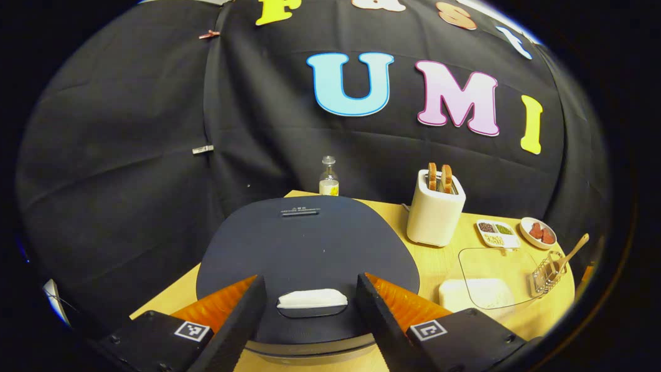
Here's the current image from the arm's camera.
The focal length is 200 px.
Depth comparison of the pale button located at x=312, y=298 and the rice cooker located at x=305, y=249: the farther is the rice cooker.
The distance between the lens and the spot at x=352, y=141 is 72.3 centimeters.
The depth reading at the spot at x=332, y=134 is 73.1 centimeters.
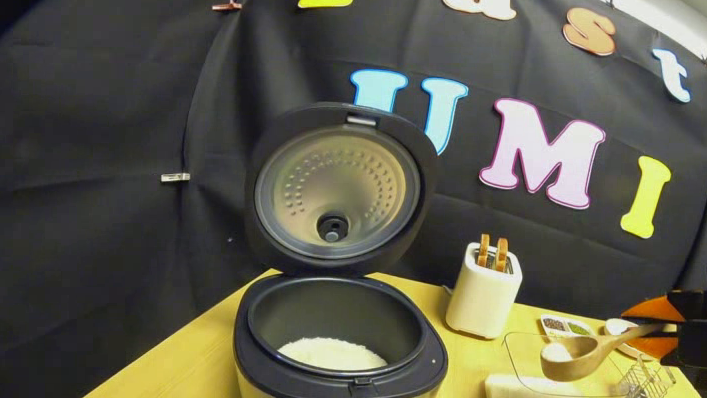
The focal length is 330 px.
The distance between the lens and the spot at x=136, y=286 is 74.8 centimeters.
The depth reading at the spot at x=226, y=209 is 93.5 centimeters.
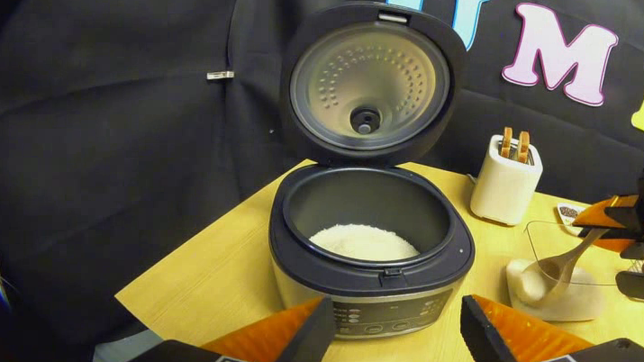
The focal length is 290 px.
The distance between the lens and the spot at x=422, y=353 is 27.5 centimeters.
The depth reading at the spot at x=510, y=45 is 60.1 centimeters.
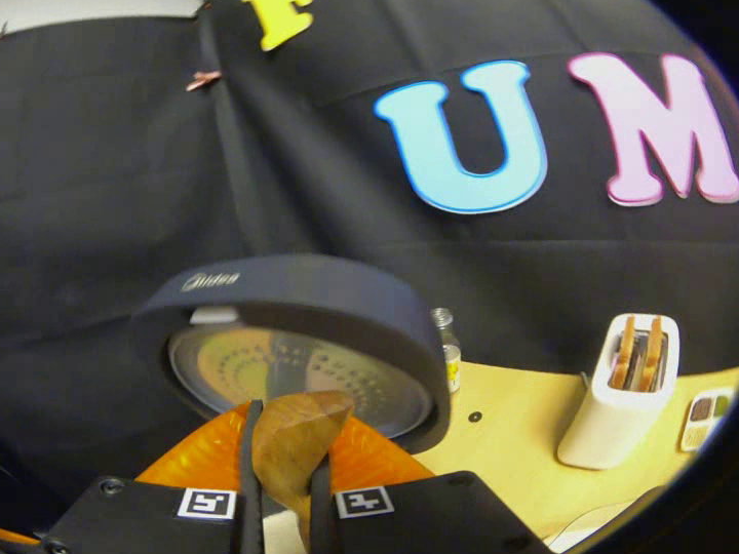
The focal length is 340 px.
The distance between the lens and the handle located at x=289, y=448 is 8.7 centimeters.
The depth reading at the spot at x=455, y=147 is 60.1 centimeters.
